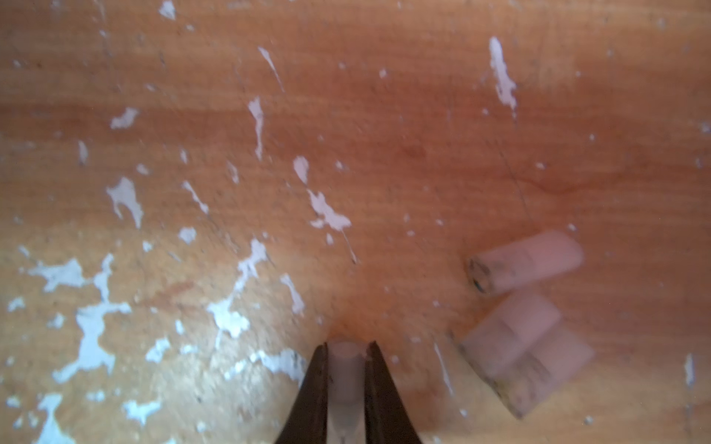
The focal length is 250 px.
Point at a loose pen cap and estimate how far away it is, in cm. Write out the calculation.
Location: (526, 261)
Edges: (518, 241), (532, 283)
Size in the image = √((532 − 518)² + (283 − 241)²) = 44 px
Actual size ≈ 1.6 cm
Distance = focal length × actual size / size in the image = 250 × 1.6 / 44 = 9.1 cm
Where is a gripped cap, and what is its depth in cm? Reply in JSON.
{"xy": [346, 380], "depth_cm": 9.5}
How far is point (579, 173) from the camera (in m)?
0.104
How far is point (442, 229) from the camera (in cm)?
10.2
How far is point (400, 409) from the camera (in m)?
0.064
